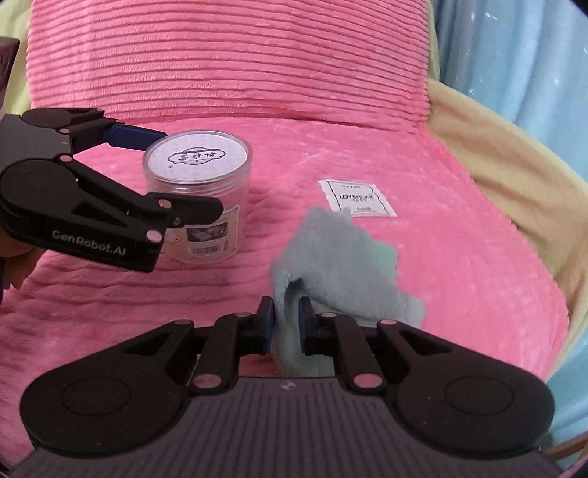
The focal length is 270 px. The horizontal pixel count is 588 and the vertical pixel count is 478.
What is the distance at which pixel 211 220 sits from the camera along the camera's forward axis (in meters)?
0.169

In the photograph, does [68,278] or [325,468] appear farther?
[68,278]

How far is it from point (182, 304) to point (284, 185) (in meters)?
0.189

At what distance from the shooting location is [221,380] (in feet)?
0.180

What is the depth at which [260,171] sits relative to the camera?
1.119 ft

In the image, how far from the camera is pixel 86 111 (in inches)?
6.22

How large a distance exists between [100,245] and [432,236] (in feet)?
1.056

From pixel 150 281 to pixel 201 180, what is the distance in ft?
0.318

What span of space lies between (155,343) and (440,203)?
15.76 inches

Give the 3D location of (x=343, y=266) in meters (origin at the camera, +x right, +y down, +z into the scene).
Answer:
(0.043, 0.024, 0.210)

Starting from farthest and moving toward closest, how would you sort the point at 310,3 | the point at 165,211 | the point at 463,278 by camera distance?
the point at 310,3
the point at 463,278
the point at 165,211

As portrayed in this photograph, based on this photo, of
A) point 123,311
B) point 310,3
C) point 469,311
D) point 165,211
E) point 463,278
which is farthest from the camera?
point 310,3

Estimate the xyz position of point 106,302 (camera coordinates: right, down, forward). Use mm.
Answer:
(-146, 54, 179)

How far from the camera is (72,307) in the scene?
16.7cm

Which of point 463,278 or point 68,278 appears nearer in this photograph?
point 68,278

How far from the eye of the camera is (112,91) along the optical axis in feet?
1.196

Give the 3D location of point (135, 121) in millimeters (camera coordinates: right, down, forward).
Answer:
(-283, -212, 418)

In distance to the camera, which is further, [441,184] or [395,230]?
[441,184]

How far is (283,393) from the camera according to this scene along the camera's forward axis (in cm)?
5.3

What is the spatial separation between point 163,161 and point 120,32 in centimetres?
37.2

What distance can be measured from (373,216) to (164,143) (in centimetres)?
23.4

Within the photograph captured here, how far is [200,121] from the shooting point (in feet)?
1.455

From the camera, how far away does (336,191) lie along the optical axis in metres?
0.331
